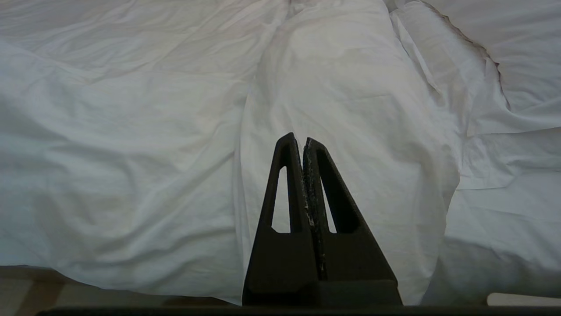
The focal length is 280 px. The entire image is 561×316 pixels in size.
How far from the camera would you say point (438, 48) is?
668mm

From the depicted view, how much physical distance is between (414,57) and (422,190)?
48.2 centimetres

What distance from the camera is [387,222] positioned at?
0.369 metres

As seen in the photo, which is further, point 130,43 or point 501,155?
point 130,43

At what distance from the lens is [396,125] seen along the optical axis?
0.388 meters

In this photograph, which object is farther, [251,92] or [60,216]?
[251,92]

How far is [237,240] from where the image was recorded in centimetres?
38.3

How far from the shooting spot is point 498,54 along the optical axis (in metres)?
0.512

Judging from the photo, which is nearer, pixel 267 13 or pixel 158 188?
pixel 158 188

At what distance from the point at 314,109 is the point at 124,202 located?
0.993 ft

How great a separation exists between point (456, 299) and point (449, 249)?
0.125m

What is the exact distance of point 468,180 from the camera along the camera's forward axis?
0.456 meters

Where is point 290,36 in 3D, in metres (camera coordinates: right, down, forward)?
(0.018, -0.252, 0.575)

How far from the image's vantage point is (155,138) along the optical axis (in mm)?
429

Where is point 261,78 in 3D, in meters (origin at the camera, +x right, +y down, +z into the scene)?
(-0.035, -0.144, 0.502)

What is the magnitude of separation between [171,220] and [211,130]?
0.511ft

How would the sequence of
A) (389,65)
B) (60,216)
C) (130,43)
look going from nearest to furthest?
1. (60,216)
2. (389,65)
3. (130,43)

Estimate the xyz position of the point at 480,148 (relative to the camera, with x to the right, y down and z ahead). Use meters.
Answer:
(0.334, -0.020, 0.471)

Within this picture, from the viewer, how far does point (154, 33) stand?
0.833 meters

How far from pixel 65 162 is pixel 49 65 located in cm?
18.2

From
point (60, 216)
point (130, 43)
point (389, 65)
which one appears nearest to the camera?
point (60, 216)

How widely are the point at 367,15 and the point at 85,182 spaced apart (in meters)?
0.730

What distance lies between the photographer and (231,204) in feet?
1.296
